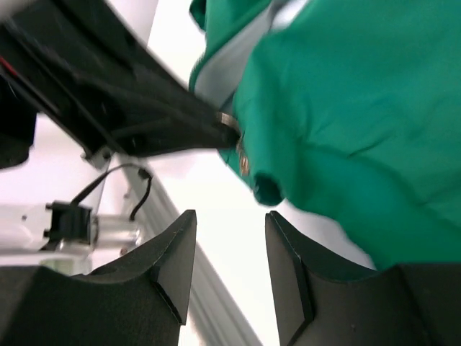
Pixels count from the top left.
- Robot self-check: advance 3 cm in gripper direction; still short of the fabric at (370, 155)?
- Yes
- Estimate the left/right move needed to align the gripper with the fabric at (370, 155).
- Right by 9.3 cm
